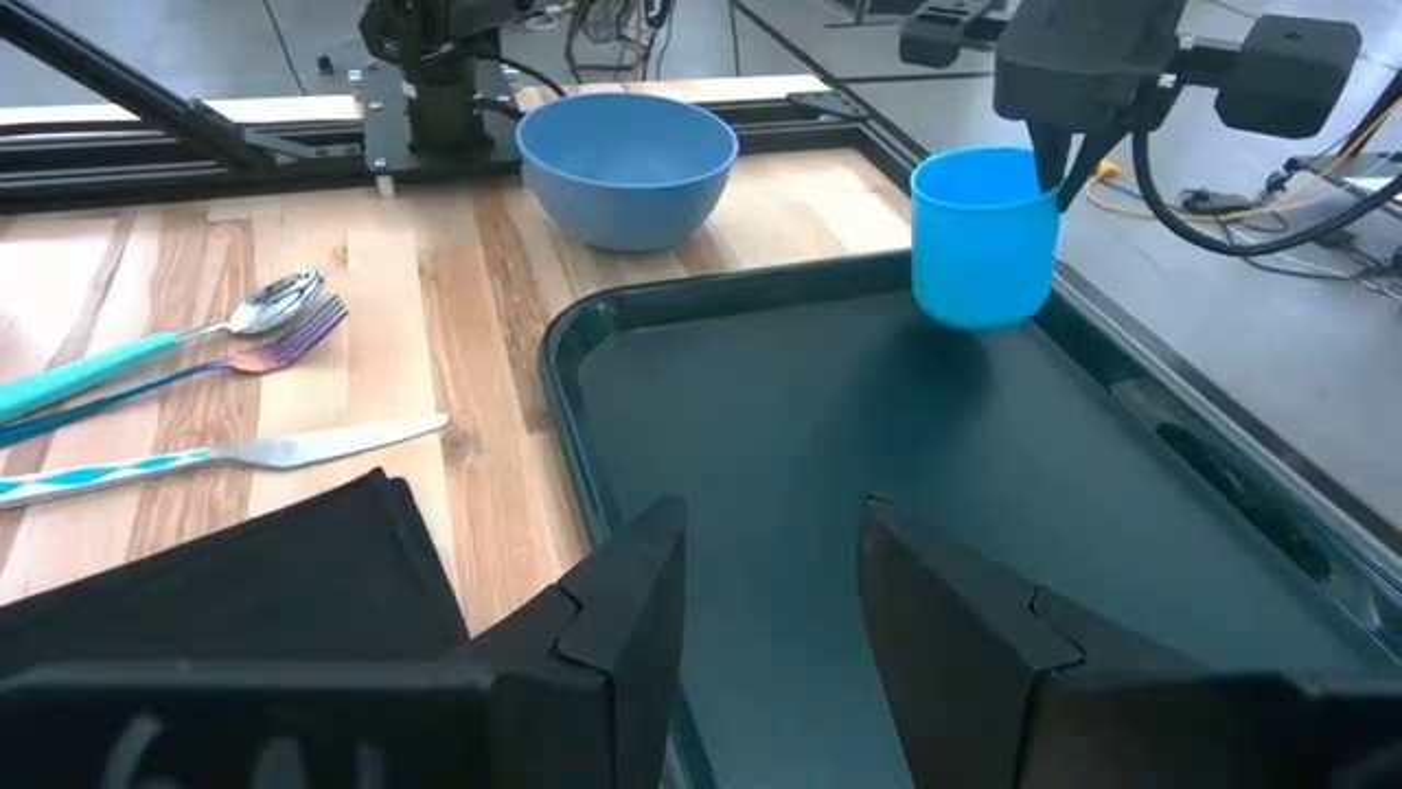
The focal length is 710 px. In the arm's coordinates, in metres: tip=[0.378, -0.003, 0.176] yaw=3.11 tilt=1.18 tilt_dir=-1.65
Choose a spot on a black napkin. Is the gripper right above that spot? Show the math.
Black napkin: at (314, 584)
Going straight down, the gripper lands: below the image
Gap right in the image: about -0.155 m
Gap up in the image: about 0.095 m
Image right, in the arm's axes = (cos(yaw), sin(yaw)) = (cos(3.11), sin(3.11)) = (-1.000, 0.032)
Image up, in the arm's axes = (-sin(yaw), cos(yaw)) = (-0.032, -1.000)
Move = gap right * image right + gap up * image up = -0.155 * (-1.000, 0.032) + 0.095 * (-0.032, -1.000) = (0.152, -0.100) m
Target = tip + move = (0.378, -0.003) + (0.152, -0.100) = (0.530, -0.103) m
Distance to move = sqrt(0.152^2 + (-0.100)^2) = 0.182 m
Lined up (within 0.02 m)? 0.182 >= 0.02, so no
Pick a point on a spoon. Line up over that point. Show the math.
Spoon: at (270, 307)
Going straight down, the gripper lands: below the image
Gap right in the image: about -0.246 m
Gap up in the image: about 0.268 m
Image right, in the arm's axes = (cos(yaw), sin(yaw)) = (cos(3.11), sin(3.11)) = (-1.000, 0.032)
Image up, in the arm's axes = (-sin(yaw), cos(yaw)) = (-0.032, -1.000)
Move = gap right * image right + gap up * image up = -0.246 * (-1.000, 0.032) + 0.268 * (-0.032, -1.000) = (0.237, -0.276) m
Target = tip + move = (0.378, -0.003) + (0.237, -0.276) = (0.615, -0.279) m
Distance to move = sqrt(0.237^2 + (-0.276)^2) = 0.364 m
Lined up to begin with (within 0.02 m)? 0.364 >= 0.02, so no
